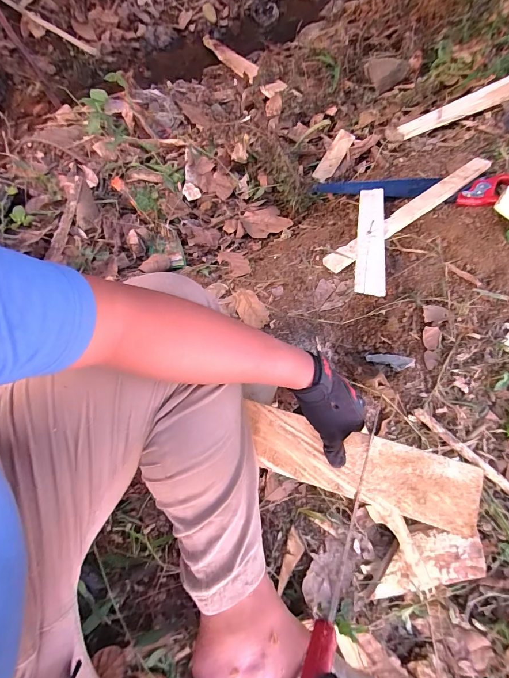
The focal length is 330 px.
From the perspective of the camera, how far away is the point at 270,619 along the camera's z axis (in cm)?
40.8

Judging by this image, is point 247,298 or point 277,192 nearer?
point 247,298

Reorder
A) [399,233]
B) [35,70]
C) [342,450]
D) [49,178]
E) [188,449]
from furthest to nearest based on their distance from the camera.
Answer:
[35,70], [49,178], [399,233], [342,450], [188,449]

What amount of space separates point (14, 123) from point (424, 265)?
168.7cm

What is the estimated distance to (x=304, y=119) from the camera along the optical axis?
1149mm

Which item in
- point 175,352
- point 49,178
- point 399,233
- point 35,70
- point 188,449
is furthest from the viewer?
point 35,70

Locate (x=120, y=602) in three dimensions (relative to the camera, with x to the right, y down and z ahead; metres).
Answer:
(-0.188, 0.369, 0.471)

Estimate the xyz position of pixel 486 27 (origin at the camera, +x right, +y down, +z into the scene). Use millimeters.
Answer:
(790, -1061, 1083)

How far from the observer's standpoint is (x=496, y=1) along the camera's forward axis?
1.103 meters

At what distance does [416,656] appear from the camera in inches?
20.08

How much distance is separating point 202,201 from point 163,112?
1.311ft

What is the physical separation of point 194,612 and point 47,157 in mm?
1210

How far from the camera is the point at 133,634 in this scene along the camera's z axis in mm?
466

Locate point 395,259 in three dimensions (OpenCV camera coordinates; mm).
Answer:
(293, -166, 675)

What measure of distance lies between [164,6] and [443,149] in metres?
1.762

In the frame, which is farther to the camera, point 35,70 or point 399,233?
point 35,70

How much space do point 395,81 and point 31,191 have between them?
1.399m

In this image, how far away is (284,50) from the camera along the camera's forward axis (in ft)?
5.107

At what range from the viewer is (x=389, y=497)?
0.452 metres

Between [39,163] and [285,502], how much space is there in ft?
3.726

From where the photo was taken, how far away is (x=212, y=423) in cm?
39.8

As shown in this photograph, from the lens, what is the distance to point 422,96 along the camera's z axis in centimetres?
110.0

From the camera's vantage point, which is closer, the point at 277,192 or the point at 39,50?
the point at 277,192
